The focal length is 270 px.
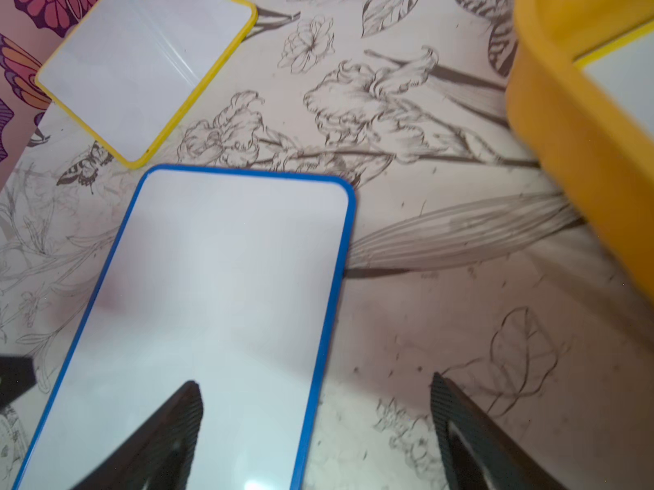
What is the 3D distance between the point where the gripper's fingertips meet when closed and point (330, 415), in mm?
81

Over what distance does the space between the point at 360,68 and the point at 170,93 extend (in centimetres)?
20.4

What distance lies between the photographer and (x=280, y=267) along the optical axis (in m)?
0.199

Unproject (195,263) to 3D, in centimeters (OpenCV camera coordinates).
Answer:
(-10.7, 1.3, 21.9)

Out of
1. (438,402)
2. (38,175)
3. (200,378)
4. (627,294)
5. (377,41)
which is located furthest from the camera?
(38,175)

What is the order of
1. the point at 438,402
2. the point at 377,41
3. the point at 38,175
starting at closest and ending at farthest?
the point at 438,402, the point at 377,41, the point at 38,175

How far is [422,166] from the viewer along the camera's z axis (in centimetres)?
19.4

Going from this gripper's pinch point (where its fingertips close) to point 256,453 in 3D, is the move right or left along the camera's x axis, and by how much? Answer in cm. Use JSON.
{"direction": "left", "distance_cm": 4.0}

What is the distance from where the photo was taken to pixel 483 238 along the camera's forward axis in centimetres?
17.1

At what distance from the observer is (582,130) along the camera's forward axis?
12.2 centimetres

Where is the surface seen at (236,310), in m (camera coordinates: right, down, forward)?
(-0.066, 0.044, 0.198)

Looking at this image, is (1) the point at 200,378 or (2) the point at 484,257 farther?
(1) the point at 200,378

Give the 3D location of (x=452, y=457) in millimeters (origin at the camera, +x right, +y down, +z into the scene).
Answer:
(38, 60, 86)

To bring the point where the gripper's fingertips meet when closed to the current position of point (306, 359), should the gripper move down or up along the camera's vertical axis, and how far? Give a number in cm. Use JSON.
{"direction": "down", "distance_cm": 1.9}

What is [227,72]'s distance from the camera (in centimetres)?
27.7

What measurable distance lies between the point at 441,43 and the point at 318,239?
0.581ft

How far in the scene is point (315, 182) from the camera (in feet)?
0.691

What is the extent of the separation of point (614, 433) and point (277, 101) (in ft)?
0.959

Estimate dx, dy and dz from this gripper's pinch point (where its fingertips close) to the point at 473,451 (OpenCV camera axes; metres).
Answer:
(0.042, 0.001, -0.021)

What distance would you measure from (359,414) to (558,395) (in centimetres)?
9.9

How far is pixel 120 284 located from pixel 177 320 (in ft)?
0.236

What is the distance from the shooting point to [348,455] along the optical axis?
0.155 meters

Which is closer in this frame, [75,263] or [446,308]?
[446,308]

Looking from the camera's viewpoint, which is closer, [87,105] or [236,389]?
[236,389]

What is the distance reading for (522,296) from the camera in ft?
0.515

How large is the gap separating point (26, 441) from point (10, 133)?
1.329 ft

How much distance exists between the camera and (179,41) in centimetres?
31.1
